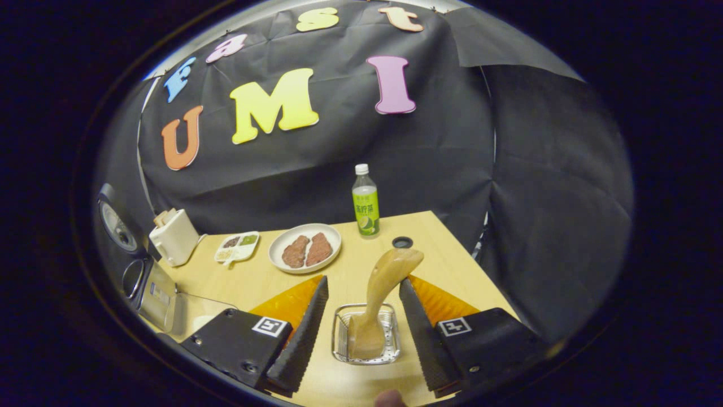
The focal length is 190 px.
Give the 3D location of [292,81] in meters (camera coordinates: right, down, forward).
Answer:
(-0.262, -0.538, 0.492)

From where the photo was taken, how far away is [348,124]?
22.94 inches

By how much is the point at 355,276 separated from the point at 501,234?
73.5cm

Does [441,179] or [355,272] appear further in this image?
[441,179]

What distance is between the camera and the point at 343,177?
662mm

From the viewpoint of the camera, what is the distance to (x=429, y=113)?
0.584 meters

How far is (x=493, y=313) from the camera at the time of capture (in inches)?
2.36

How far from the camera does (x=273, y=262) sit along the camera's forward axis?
38.7 cm

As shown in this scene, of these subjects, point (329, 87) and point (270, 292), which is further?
point (329, 87)

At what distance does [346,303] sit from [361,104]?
67.1 centimetres

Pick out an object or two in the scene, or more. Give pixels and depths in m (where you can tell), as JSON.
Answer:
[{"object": "wire chopstick holder", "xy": [387, 350]}, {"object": "wooden spoon", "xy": [379, 294]}, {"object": "plate", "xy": [305, 247], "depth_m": 0.472}, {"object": "green bottle", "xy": [365, 203], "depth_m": 0.443}]

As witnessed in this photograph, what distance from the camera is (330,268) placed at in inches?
15.60

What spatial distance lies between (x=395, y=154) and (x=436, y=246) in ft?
1.344

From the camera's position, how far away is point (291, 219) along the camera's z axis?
0.698 m

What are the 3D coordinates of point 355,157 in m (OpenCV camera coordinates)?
(-0.025, -0.200, 0.639)

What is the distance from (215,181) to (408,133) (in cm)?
81.1

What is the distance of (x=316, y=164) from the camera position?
62.6 centimetres
